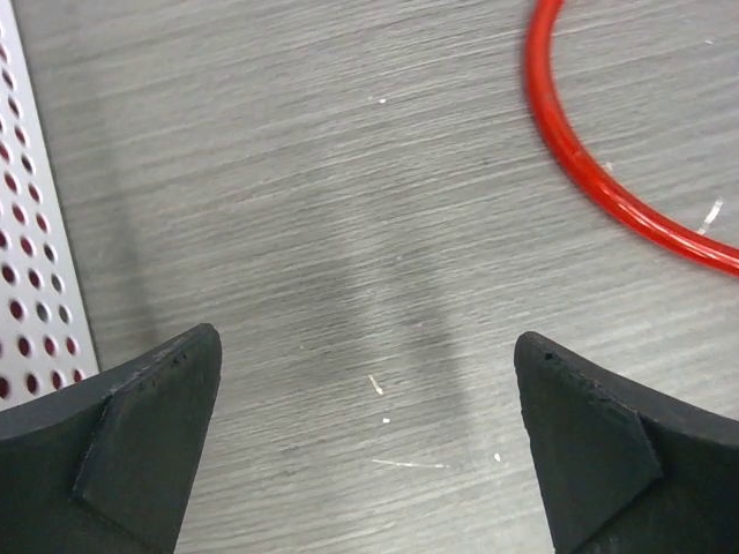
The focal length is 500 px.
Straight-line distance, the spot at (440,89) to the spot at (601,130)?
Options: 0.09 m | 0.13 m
0.09 m
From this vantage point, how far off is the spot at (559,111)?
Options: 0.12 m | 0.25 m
0.25 m
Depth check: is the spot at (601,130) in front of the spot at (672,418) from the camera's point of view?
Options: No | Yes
No
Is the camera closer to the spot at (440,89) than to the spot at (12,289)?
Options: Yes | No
No
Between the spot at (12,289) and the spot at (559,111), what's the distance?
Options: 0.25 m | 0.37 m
0.25 m
